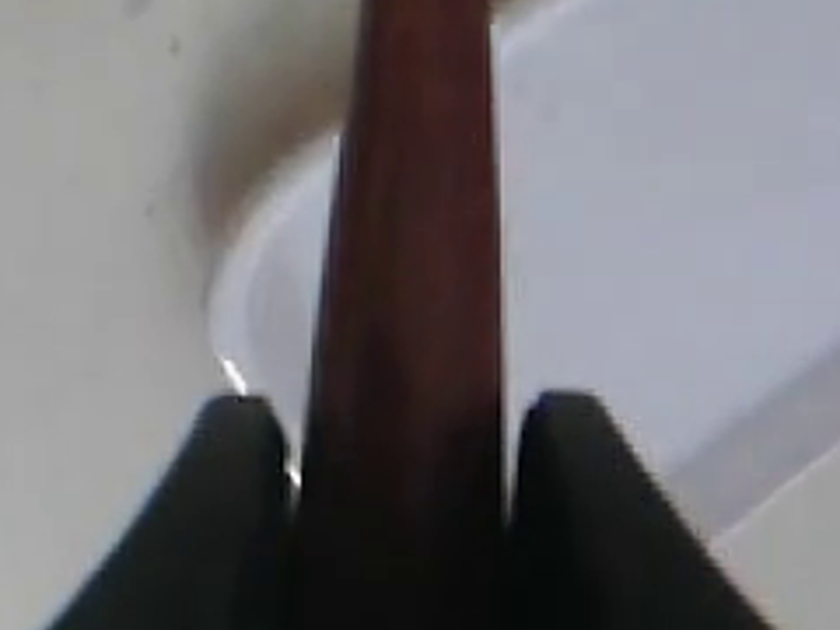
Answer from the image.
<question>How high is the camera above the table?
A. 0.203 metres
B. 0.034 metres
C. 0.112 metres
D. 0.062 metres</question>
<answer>A</answer>
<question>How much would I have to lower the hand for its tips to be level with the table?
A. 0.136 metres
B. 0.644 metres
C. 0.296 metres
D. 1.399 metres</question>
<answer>A</answer>
